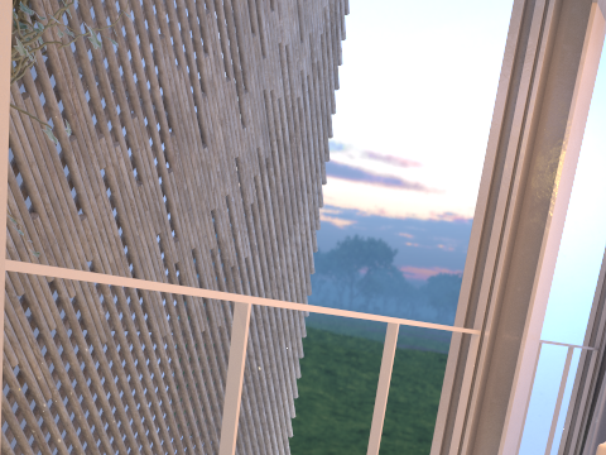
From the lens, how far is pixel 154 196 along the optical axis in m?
4.30

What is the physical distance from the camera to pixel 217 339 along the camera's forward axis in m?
5.05

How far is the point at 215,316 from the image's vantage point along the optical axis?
197 inches

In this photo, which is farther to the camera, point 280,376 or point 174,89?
point 280,376

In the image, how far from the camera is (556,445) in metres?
10.1

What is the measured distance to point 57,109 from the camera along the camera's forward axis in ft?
11.8

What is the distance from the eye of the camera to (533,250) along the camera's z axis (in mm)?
2374

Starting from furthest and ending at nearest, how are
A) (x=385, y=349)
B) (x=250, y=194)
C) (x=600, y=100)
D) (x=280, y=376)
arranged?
(x=600, y=100), (x=280, y=376), (x=250, y=194), (x=385, y=349)

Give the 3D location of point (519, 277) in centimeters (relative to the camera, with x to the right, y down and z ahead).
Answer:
(45, 9, 238)

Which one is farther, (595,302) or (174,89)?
(174,89)

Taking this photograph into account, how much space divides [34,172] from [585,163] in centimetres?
761

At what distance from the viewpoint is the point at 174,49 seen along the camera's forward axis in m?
4.46

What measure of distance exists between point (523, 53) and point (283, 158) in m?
3.35

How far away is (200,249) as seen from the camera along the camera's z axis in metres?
4.75

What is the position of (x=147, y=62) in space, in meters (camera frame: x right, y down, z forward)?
(-0.53, -0.50, 4.21)

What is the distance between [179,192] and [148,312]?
47 centimetres

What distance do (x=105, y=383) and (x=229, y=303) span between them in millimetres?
1101

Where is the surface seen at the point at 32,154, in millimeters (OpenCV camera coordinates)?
(-783, -184, 3455)

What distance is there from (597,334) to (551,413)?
20.9 ft

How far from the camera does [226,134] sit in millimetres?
4940

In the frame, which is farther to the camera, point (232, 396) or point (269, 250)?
point (269, 250)

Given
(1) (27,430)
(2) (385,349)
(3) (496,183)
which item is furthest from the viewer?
(1) (27,430)

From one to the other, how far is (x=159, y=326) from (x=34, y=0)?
1.32 m
